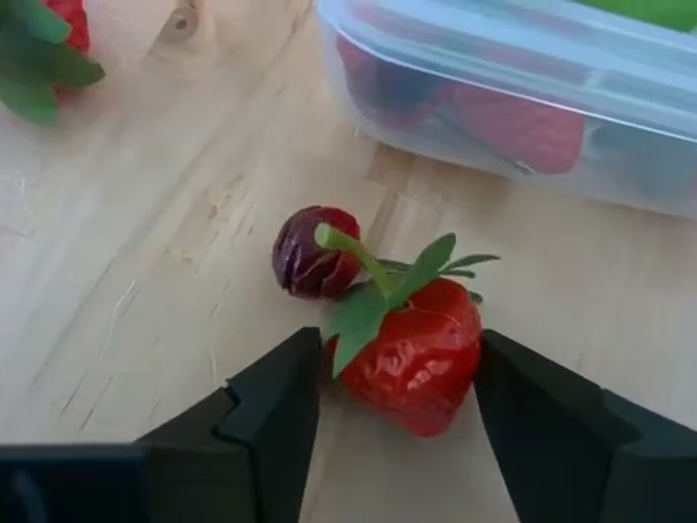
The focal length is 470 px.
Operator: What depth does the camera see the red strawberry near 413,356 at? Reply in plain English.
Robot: Roughly 95 millimetres from the viewpoint.
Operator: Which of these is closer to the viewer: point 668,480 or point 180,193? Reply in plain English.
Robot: Pretty sure it's point 668,480.
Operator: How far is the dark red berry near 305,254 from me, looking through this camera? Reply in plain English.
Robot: The camera is 101 millimetres from the dark red berry near 305,254.
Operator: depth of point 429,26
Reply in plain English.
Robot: Depth: 75 millimetres.
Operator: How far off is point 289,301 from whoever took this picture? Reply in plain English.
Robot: It's 114 millimetres away.
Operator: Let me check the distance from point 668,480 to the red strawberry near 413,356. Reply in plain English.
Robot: Just about 51 millimetres.
